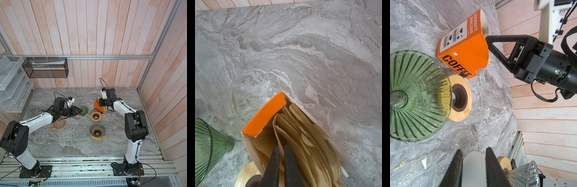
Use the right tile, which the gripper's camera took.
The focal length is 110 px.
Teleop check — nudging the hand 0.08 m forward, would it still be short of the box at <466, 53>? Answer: Yes
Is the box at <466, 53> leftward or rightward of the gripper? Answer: Going by the photo, left.
